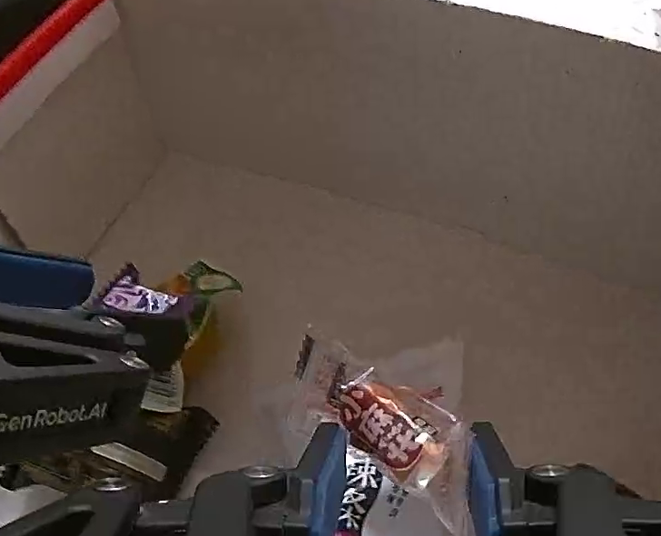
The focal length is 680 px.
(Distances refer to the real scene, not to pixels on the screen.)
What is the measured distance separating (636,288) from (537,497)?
0.609 feet

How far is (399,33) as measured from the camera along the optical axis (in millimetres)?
228

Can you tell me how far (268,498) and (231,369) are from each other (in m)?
0.170

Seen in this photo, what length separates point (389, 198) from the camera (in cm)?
29.3

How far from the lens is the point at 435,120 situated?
24.8 centimetres

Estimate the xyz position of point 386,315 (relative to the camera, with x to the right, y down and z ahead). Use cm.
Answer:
(2.2, 1.9, 26.8)

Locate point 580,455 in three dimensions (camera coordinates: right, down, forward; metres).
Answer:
(0.087, 0.066, 0.222)

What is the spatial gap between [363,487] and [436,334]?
0.282 feet

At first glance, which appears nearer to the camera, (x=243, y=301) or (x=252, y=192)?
(x=243, y=301)

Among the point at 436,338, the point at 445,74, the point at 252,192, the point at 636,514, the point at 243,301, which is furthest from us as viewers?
the point at 252,192

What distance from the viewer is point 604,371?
23.8 centimetres

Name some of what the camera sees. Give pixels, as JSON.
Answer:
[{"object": "clear-wrapped red snack", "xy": [390, 422]}]

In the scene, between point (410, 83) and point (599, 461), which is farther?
point (410, 83)

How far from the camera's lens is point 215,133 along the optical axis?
1.032ft

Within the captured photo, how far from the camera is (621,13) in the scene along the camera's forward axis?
1.216ft

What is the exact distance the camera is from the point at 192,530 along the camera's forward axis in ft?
0.261

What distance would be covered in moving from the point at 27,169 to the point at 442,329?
0.593ft

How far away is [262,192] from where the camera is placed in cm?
31.6
